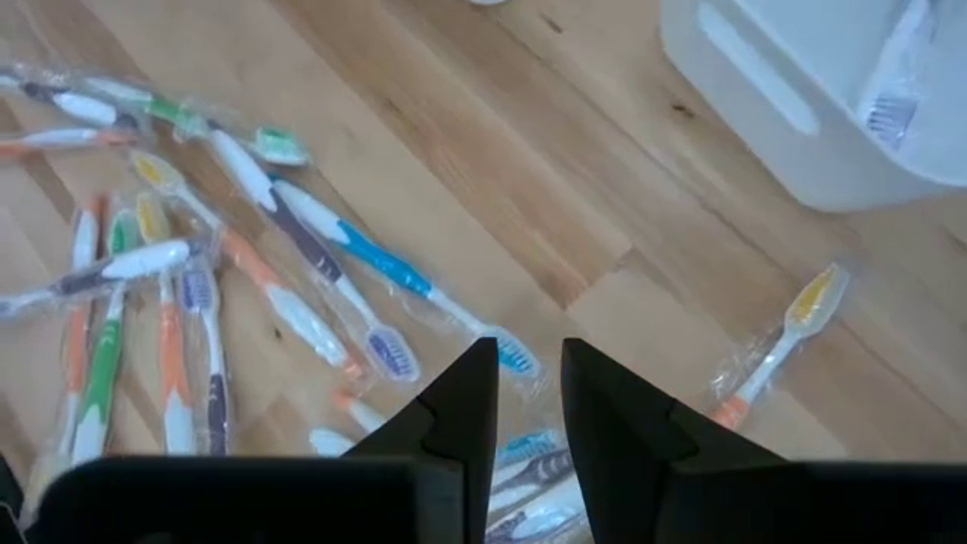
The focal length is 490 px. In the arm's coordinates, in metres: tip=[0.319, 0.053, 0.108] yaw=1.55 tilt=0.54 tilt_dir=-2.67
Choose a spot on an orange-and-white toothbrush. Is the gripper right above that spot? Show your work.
Orange-and-white toothbrush: at (153, 221)
Going straight down, the gripper lands at: (579, 343)
Gap right in the picture ~ -0.238 m
Gap up in the picture ~ 0.068 m
Picture right, in the arm's axes = (cos(yaw), sin(yaw)) = (cos(1.55), sin(1.55)) = (0.021, 1.000)
Picture up, in the arm's axes = (-sin(yaw), cos(yaw)) = (-1.000, 0.021)
Move = gap right * picture right + gap up * picture up = -0.238 * (0.021, 1.000) + 0.068 * (-1.000, 0.021) = (-0.073, -0.237) m
New position = tip + move = (0.319, 0.053) + (-0.073, -0.237) = (0.246, -0.184) m
Length of the move = sqrt((-0.073)**2 + (-0.237)**2) = 0.248 m
Lined up (within 0.02 m)? 0.248 >= 0.02, so no
